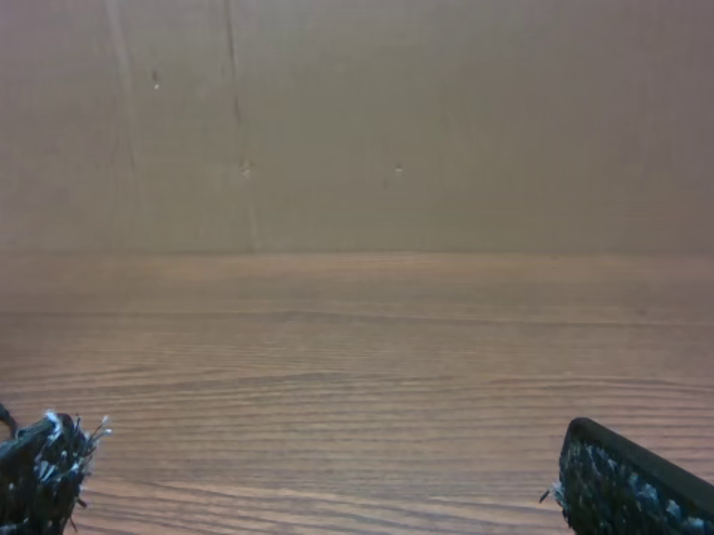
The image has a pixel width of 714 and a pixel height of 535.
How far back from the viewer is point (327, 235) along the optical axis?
636 millimetres

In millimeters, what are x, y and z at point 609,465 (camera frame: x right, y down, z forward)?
(42, 34, 84)

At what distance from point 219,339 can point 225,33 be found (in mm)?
346

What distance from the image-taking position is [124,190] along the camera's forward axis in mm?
623

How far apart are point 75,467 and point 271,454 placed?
0.260 meters

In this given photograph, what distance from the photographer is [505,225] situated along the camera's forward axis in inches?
24.36

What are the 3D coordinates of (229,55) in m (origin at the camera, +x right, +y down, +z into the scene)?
(-0.148, -0.245, 0.547)

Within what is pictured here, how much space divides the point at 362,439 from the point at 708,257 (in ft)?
1.687

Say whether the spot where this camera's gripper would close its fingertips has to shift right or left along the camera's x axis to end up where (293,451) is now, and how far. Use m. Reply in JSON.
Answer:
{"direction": "left", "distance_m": 0.038}

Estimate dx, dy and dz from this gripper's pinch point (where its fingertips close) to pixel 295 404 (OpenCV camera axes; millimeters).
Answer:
(-43, 73, 279)

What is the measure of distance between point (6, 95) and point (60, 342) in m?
0.347

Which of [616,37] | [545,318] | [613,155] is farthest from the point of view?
[613,155]

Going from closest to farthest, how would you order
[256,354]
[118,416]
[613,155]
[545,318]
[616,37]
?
[118,416]
[256,354]
[545,318]
[616,37]
[613,155]

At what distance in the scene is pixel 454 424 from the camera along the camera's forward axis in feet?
1.164

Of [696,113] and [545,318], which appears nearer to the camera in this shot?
[545,318]

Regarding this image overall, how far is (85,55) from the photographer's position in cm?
55.2

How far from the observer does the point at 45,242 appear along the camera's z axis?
662 millimetres

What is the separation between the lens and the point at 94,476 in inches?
12.31

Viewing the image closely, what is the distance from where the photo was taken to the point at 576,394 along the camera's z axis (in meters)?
0.382

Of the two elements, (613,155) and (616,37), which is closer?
(616,37)

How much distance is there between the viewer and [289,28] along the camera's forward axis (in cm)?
53.3

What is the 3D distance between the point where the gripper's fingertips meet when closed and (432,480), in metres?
0.244

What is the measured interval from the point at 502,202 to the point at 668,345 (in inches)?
9.62

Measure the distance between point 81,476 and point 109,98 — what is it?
598 mm

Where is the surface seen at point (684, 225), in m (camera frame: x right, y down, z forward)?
(0.399, -0.052, 0.608)

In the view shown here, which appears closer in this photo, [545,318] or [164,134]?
[545,318]

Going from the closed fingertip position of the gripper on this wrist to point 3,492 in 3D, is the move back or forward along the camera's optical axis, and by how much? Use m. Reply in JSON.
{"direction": "back", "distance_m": 0.027}
